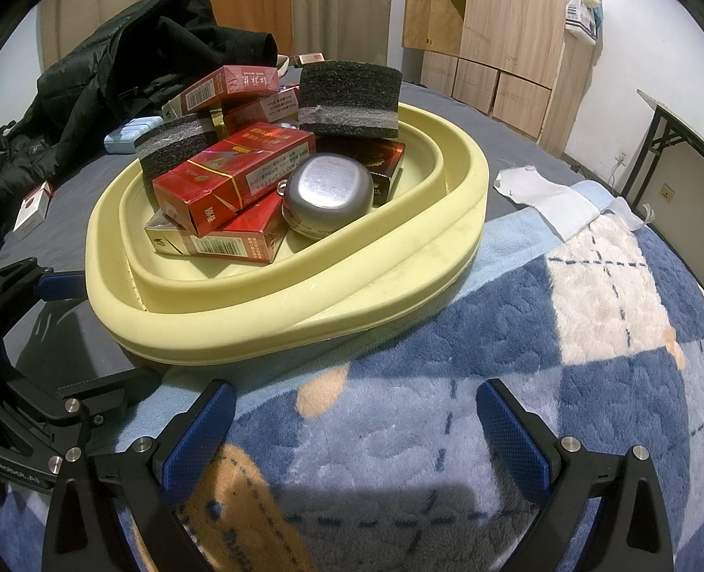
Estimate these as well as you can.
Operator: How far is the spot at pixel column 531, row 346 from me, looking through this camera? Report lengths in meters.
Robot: 0.110 m
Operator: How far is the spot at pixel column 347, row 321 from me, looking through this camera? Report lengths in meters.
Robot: 0.094 m
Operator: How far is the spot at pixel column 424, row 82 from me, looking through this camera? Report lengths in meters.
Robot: 1.739 m
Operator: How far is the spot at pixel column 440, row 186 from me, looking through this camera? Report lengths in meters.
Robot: 0.151 m
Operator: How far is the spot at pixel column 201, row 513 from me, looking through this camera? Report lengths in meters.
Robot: 0.070 m
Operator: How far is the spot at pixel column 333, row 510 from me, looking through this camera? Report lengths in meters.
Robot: 0.075 m
